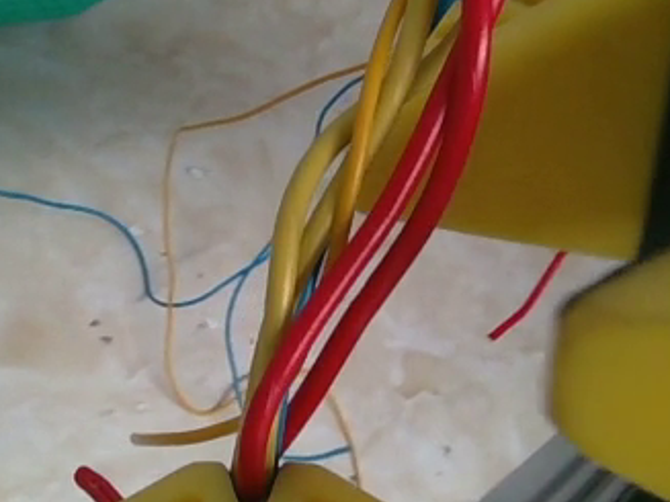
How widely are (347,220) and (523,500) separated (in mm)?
424

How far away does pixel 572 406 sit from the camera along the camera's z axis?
7.6cm

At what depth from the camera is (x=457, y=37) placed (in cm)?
8.5

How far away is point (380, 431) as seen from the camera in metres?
0.418

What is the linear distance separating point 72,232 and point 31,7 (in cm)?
10.0

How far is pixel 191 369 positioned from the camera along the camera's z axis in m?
0.357

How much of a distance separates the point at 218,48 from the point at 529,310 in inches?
10.37

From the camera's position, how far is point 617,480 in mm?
525

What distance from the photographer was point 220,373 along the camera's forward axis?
1.202 ft

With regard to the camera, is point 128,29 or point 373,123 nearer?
point 373,123

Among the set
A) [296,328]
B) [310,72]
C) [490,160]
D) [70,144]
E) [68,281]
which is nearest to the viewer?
[296,328]

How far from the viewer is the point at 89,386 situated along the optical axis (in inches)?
12.65

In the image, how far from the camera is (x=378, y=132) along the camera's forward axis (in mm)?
88

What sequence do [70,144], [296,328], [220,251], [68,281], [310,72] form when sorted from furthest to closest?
[310,72]
[220,251]
[70,144]
[68,281]
[296,328]

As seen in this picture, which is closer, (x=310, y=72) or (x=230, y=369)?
(x=230, y=369)

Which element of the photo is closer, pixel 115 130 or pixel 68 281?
pixel 68 281

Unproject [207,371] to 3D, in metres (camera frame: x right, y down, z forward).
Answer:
(-0.058, 0.054, 0.362)

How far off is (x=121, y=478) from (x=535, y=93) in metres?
0.252

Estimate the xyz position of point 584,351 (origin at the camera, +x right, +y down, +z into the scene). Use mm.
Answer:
(21, 9, 73)

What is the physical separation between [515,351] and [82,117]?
0.301m

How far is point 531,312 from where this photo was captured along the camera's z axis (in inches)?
21.45

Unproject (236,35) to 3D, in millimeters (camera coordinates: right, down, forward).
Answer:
(-57, -124, 456)

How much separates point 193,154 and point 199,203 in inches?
1.09
